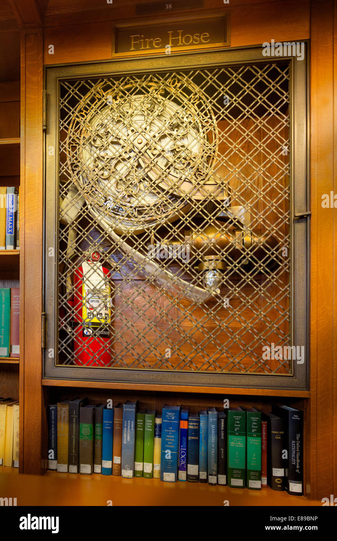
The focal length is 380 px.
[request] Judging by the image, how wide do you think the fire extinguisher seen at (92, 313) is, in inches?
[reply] 4.8 in
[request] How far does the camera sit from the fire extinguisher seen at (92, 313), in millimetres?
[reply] 1219 mm
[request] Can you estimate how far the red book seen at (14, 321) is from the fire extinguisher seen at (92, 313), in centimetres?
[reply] 28.2 cm
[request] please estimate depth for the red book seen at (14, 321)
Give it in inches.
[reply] 50.6 in
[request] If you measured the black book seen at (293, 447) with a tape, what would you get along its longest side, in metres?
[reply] 0.264 m
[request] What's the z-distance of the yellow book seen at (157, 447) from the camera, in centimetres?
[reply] 119.9 cm
